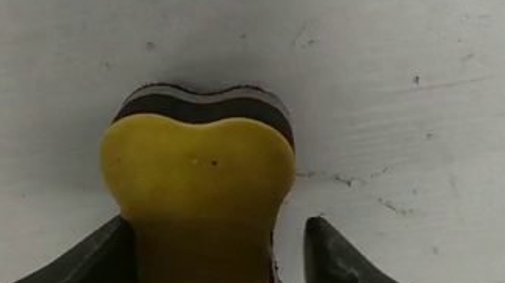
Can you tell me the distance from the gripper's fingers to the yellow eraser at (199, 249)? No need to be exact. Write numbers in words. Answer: fifteen millimetres
